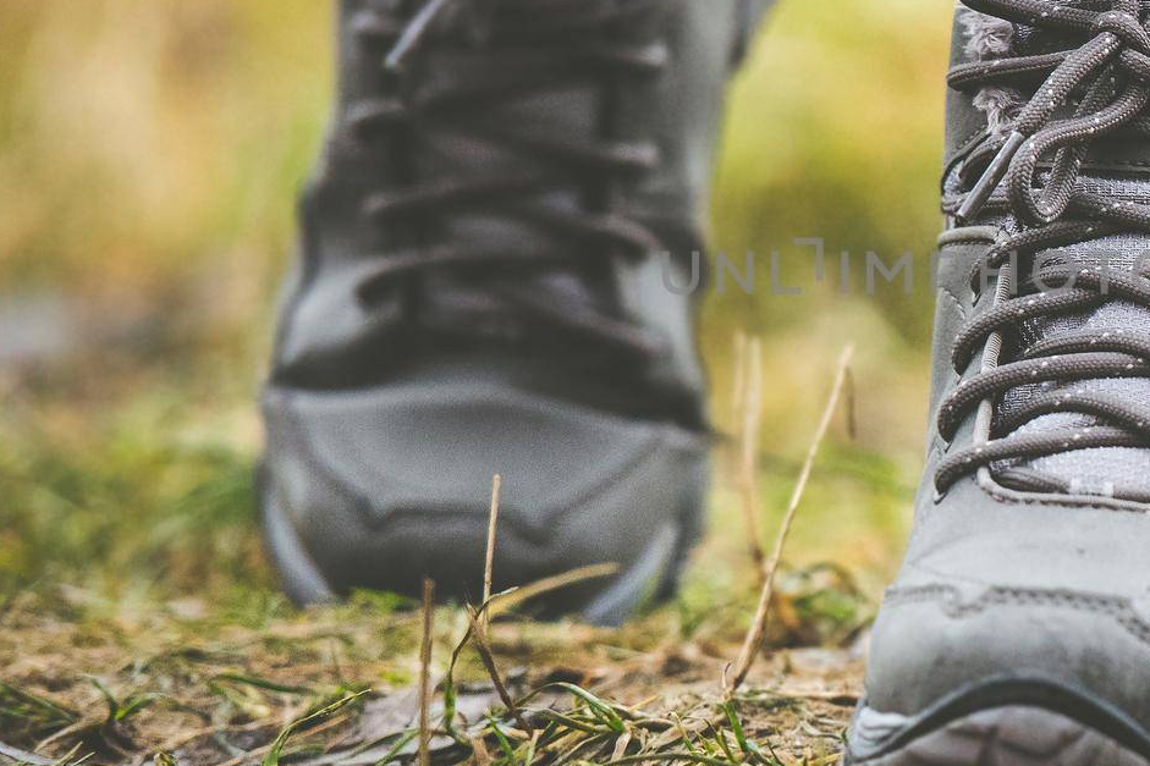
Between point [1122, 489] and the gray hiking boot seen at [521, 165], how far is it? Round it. Roughly 26 centimeters.
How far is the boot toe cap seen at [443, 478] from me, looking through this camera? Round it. Roughly 68 centimeters.
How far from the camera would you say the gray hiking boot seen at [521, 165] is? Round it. Roughly 71 centimeters.
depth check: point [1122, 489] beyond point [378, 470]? No.
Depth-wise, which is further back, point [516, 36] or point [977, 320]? Point [516, 36].
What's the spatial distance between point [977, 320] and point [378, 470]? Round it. Roughly 22 centimeters.
